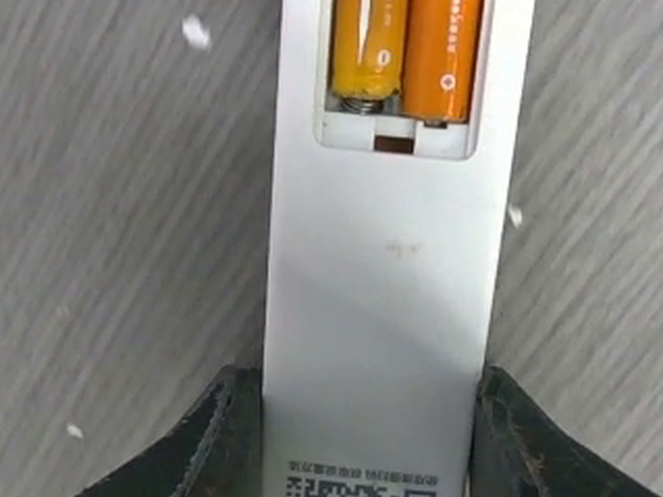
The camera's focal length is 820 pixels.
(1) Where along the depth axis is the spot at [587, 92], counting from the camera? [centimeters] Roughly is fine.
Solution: 13
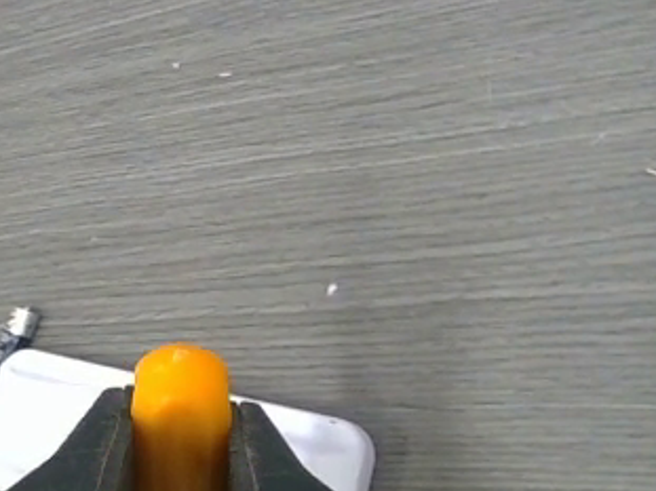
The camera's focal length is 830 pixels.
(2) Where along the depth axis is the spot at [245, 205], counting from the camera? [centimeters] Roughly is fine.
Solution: 28
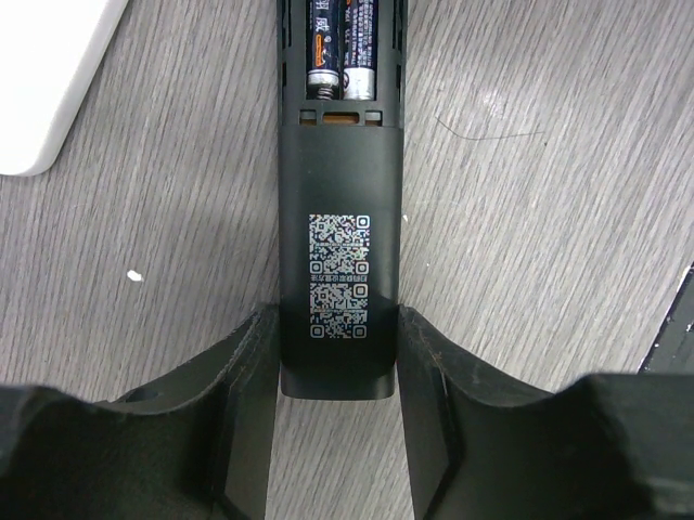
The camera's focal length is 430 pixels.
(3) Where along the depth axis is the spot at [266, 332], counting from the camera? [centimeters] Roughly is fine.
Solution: 11
